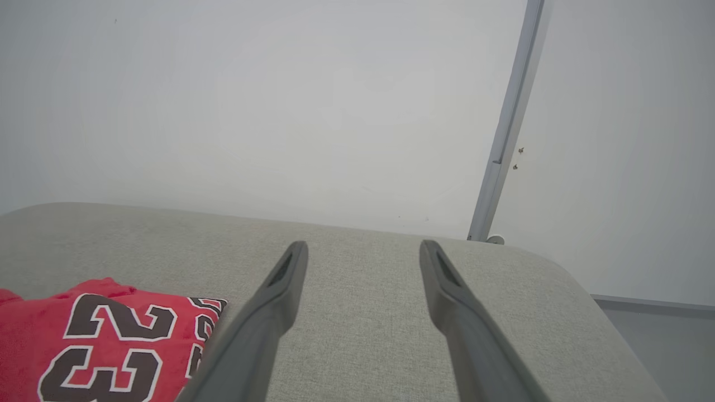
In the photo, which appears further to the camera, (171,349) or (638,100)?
(638,100)

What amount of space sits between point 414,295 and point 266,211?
44.7 centimetres

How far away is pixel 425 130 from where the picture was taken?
1.854 feet

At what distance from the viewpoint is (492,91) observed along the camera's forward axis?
52.5 cm

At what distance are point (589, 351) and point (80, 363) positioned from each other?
47.8cm

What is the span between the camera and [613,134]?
580 millimetres

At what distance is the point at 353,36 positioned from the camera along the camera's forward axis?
497mm

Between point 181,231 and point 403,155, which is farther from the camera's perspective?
point 403,155

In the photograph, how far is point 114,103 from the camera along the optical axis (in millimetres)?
581

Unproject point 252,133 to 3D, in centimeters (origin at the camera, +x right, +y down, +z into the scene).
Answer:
(-22.4, -13.9, 59.1)

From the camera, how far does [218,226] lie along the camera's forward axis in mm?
466

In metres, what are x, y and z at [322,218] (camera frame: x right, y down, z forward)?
(-0.085, 0.046, 0.666)

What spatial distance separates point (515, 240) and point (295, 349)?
0.65 m

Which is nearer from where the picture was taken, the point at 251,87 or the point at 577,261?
the point at 251,87

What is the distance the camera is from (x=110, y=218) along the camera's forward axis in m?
0.48

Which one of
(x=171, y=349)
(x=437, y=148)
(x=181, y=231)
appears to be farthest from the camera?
(x=437, y=148)

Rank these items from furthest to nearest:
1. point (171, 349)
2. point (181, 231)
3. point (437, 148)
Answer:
point (437, 148) > point (181, 231) > point (171, 349)

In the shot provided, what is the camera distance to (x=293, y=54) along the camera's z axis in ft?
1.70

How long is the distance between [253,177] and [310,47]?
0.30 metres

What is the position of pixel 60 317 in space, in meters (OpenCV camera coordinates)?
(-0.242, 0.097, 0.212)

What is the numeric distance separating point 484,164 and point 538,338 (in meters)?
0.37

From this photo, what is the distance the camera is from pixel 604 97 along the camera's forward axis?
0.55 m

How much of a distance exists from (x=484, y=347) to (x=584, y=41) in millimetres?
685
